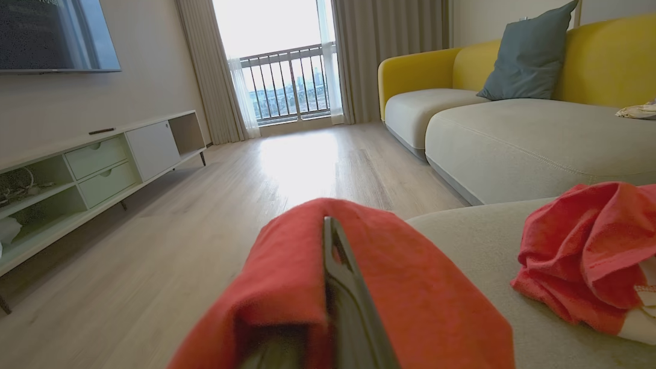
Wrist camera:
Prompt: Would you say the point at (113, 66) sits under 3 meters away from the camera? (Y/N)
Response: Y

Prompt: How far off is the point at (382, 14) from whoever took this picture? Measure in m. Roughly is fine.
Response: 3.1 meters

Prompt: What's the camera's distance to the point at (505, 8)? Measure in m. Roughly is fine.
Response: 2.2 meters

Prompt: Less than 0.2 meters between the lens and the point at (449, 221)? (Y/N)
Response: N

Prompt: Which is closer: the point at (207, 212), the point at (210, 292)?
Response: the point at (210, 292)

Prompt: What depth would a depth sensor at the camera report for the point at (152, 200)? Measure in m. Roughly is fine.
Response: 1.9 meters

